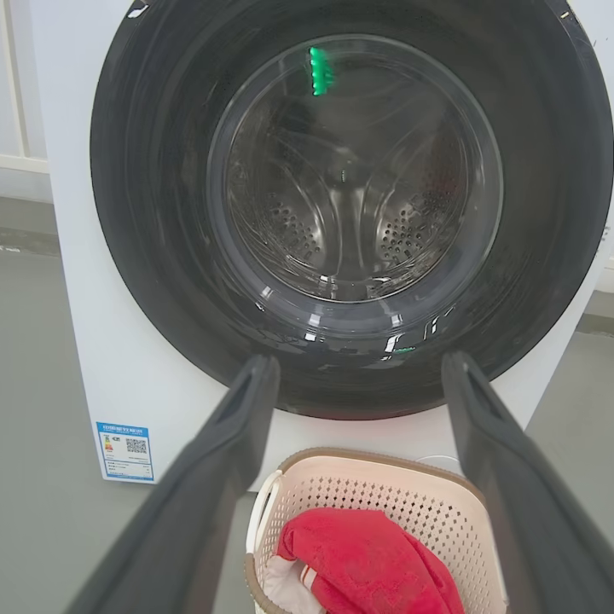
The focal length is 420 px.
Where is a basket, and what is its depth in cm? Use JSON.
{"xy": [327, 478], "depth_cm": 55.2}
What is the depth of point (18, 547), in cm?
49.3
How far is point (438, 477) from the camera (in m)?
0.545
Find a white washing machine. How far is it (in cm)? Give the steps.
Position in the image: (342, 165)
Endpoints: (60, 240), (606, 240)
Span in pixels = 606 - 60 = 546 px
Physical span: about 55.6 cm
Depth = focal length * physical span / span in pixels = 420 * 55.6 / 546 = 42.8 cm
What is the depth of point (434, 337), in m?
0.471
